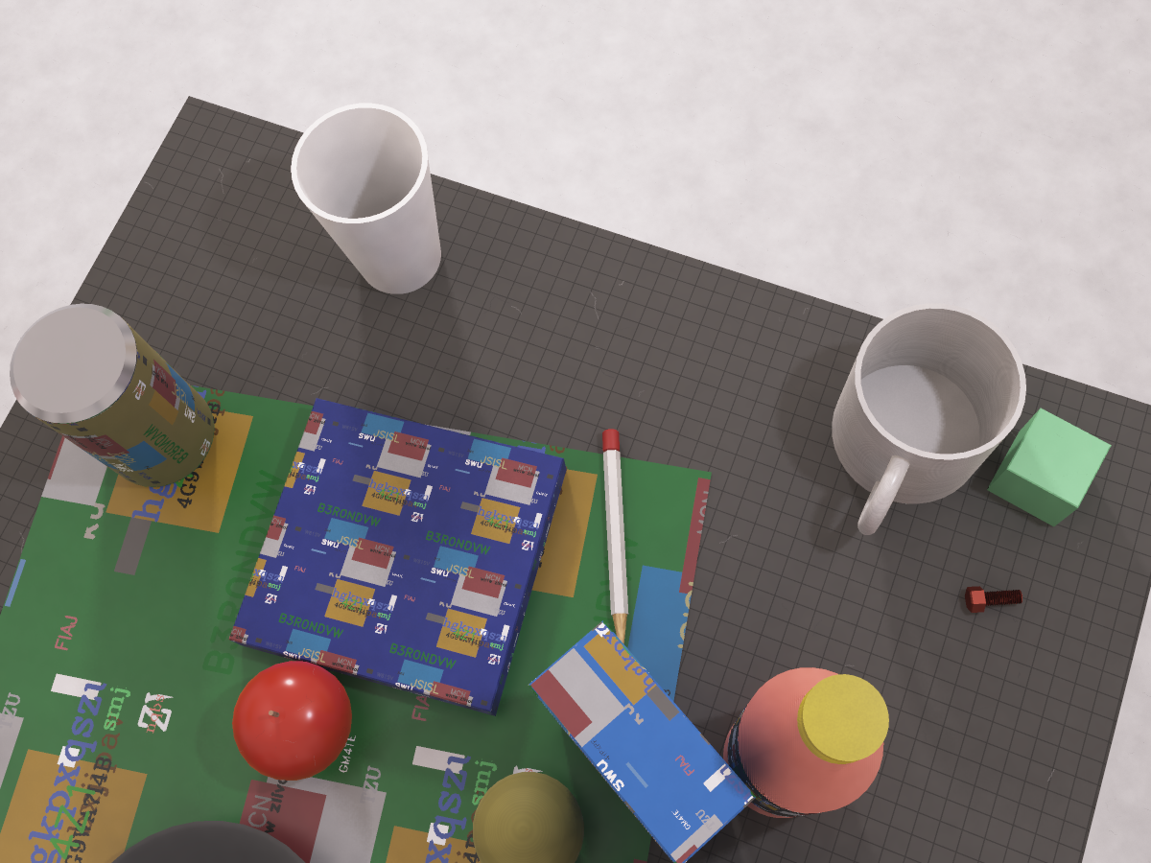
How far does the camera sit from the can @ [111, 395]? The z-distance from the camera to the can @ [111, 395] is 59.7 cm.
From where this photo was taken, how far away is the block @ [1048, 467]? From the lens, the block @ [1048, 467] is about 63.8 cm away.
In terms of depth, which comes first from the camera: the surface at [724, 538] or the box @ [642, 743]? When the surface at [724, 538] and the box @ [642, 743] are compared by distance to the camera, the closer is the box @ [642, 743].
